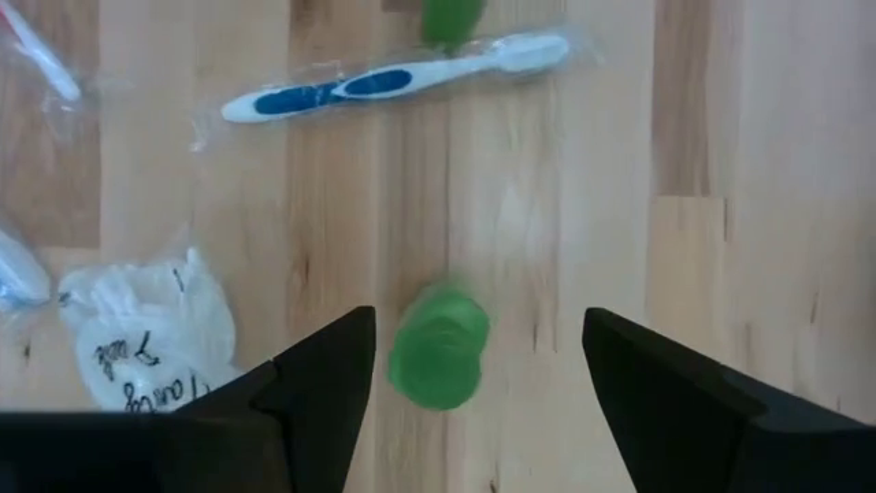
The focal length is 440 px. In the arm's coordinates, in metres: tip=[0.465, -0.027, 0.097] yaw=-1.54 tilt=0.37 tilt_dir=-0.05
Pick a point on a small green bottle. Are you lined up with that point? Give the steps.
Small green bottle: at (442, 333)
Spot straight below the gripper: (454, 289)
Gap right in the image ~ -0.009 m
Gap up in the image ~ -0.006 m
Image right, in the arm's axes = (cos(yaw), sin(yaw)) = (cos(-1.54), sin(-1.54)) = (0.031, -1.000)
Image up, in the arm's axes = (-sin(yaw), cos(yaw)) = (1.000, 0.031)
Move = gap right * image right + gap up * image up = -0.009 * (0.031, -1.000) + (-0.006) * (1.000, 0.031) = (-0.006, 0.009) m
New position = tip + move = (0.465, -0.027) + (-0.006, 0.009) = (0.459, -0.018) m
Distance to move = sqrt((-0.006)**2 + 0.009**2) = 0.011 m
Lined up (within 0.02 m)? 0.011 < 0.02, so yes
